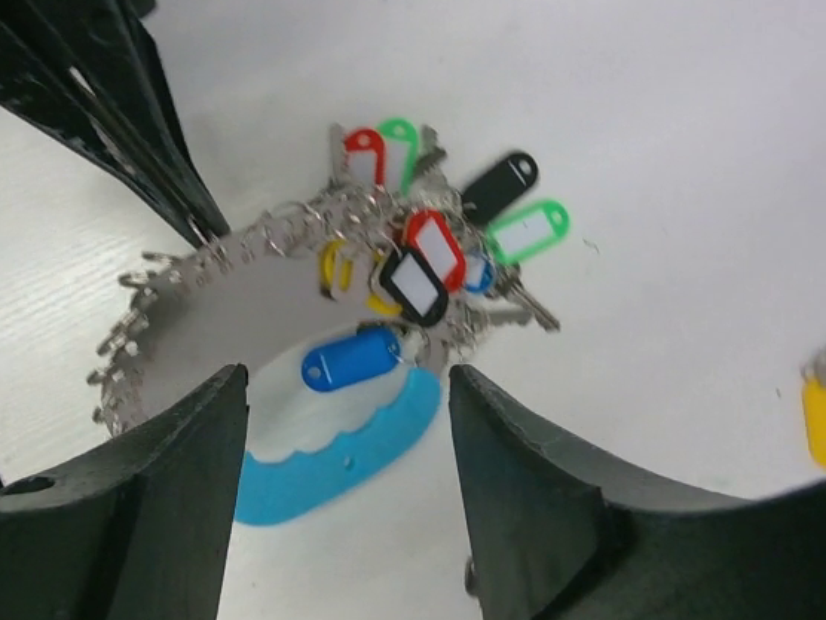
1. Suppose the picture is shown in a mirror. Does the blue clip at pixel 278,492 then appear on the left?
no
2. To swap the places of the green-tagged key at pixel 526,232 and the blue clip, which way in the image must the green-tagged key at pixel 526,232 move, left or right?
left
